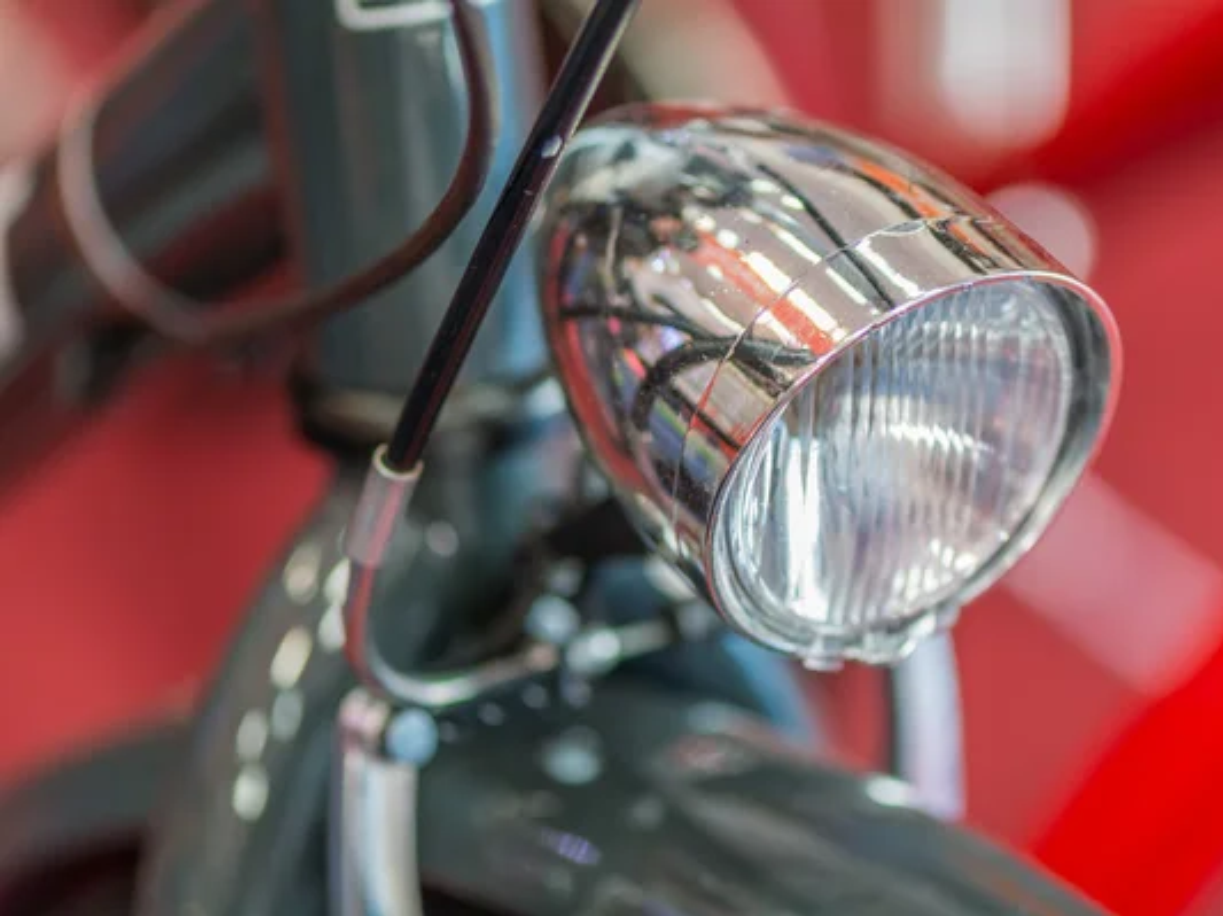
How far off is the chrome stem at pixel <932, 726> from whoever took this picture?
Relative to the camera, the chrome stem at pixel <932, 726> sits at a depth of 38.8 cm.
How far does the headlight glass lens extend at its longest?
The longest measurement of the headlight glass lens is around 5.8 cm.
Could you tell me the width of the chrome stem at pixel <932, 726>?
From the image, the width of the chrome stem at pixel <932, 726> is estimated at 1.2 cm.
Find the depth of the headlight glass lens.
The distance between the lens and the headlight glass lens is 30.5 cm.
